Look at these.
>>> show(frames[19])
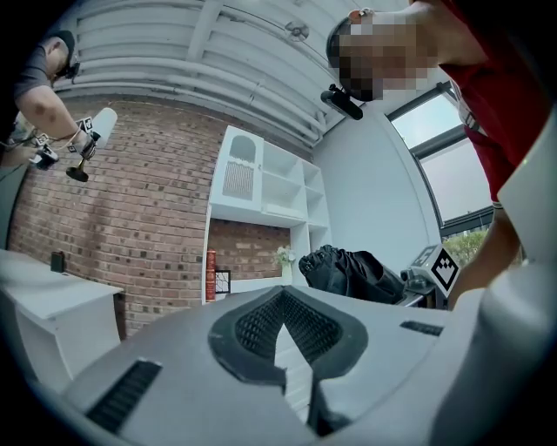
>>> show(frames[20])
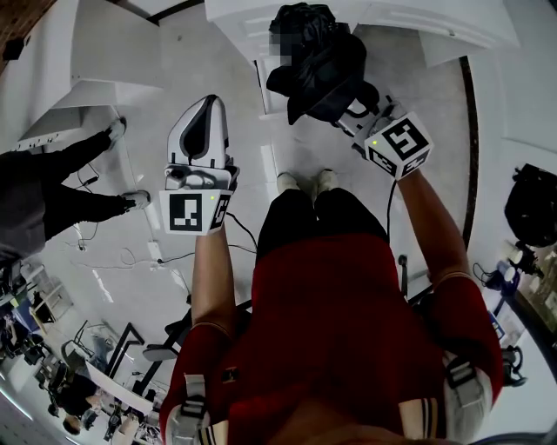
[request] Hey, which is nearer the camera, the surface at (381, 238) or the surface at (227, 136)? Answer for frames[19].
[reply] The surface at (227, 136)
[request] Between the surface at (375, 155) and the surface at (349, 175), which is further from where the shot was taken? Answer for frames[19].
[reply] The surface at (349, 175)
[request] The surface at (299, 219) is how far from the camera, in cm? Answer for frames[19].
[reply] About 97.9 cm
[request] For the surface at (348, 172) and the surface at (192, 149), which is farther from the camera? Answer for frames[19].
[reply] The surface at (348, 172)
